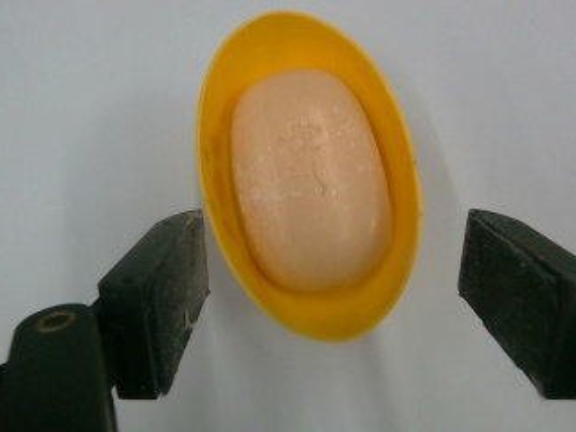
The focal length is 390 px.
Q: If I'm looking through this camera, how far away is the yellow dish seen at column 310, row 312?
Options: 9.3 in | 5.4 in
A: 5.4 in
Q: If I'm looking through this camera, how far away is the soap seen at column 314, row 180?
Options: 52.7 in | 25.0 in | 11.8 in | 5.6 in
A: 5.6 in
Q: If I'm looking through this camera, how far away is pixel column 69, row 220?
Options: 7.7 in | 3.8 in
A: 7.7 in
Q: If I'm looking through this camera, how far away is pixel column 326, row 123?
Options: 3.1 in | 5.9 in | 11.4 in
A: 5.9 in
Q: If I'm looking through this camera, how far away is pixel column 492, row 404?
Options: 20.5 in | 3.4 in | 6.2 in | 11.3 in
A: 6.2 in
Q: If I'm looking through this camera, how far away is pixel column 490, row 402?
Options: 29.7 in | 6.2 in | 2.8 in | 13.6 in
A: 6.2 in
